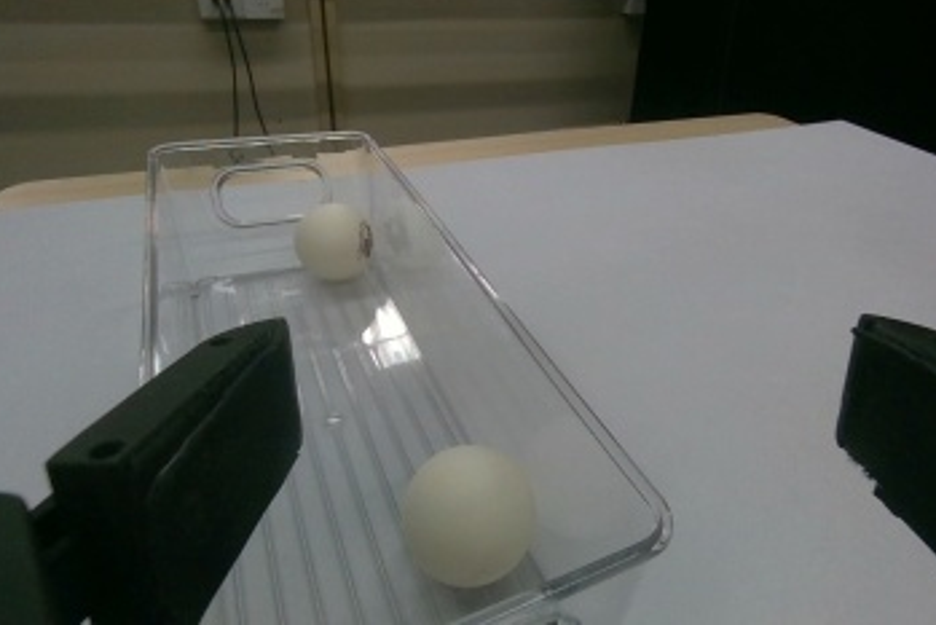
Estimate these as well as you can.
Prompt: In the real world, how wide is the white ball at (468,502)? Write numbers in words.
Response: four centimetres

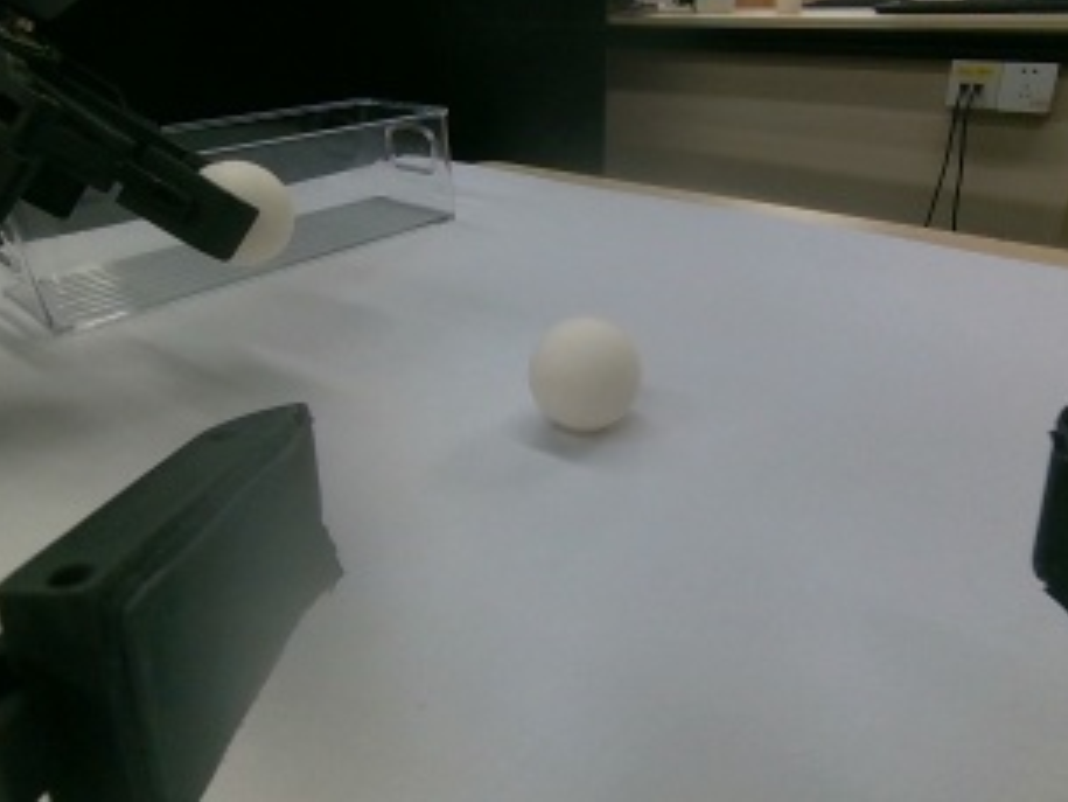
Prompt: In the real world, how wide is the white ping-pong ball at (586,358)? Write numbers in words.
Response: four centimetres

